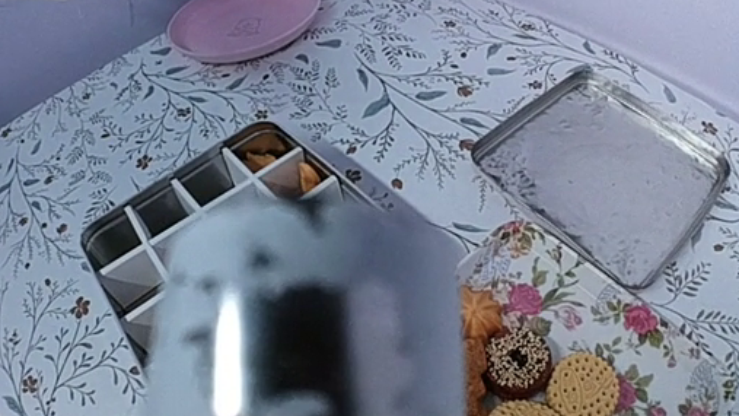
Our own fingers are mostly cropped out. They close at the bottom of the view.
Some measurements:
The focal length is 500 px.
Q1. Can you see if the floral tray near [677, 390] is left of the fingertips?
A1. no

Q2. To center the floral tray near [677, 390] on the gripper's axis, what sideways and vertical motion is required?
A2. right by 23.5 centimetres / down by 14.4 centimetres

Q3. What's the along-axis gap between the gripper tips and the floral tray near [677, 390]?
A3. 7.7 centimetres

